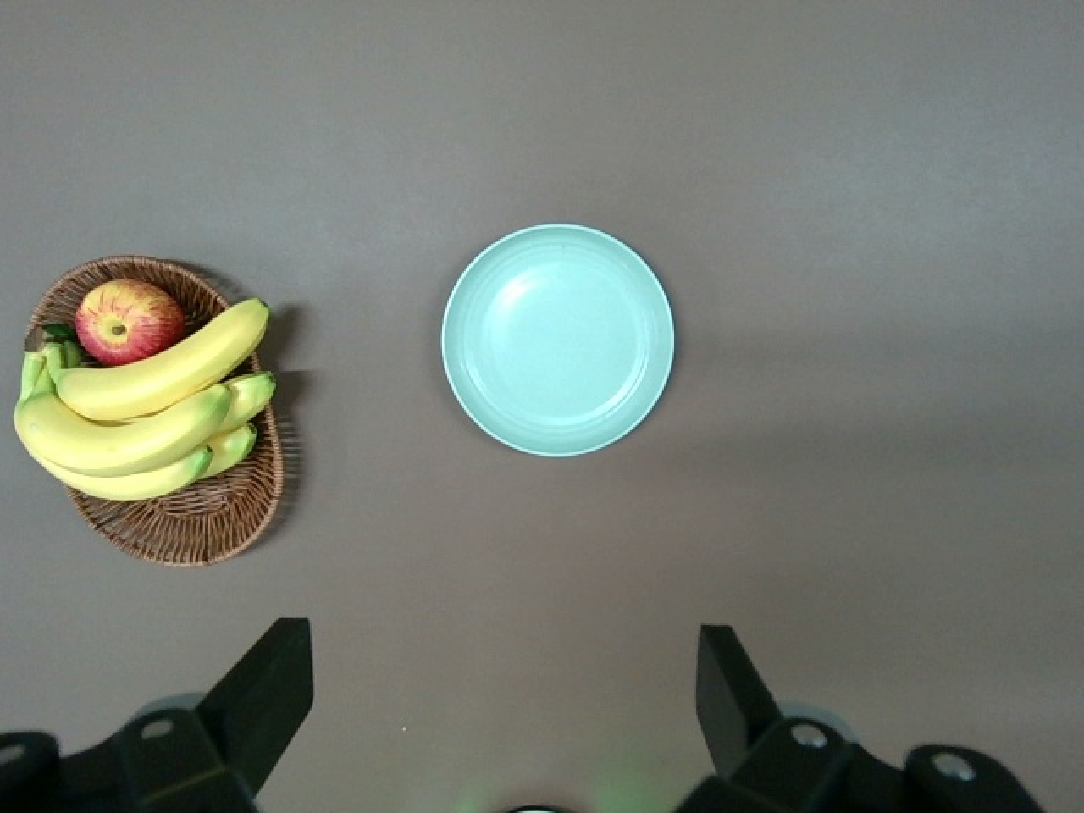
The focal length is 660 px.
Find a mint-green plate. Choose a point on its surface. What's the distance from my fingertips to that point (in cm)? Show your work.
Where the fingertips would meet: pixel (506, 662), depth ≈ 16.4 cm
Mint-green plate: pixel (558, 339), depth ≈ 57.9 cm
Forward = object depth - fingertip depth = 57.9 - 16.4 = 41.5 cm
Right of the fingertips ≈ 2.0 cm
Down from the fingertips ≈ -12.7 cm
Distance = √(forward² + right² + down²) = √(41.5² + 2.0² + (-12.7)²) = 43.4 cm
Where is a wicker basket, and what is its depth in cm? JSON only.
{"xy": [187, 525], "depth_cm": 61.2}
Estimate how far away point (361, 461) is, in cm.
61.0
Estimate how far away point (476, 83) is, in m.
0.543
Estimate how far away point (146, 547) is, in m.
0.602
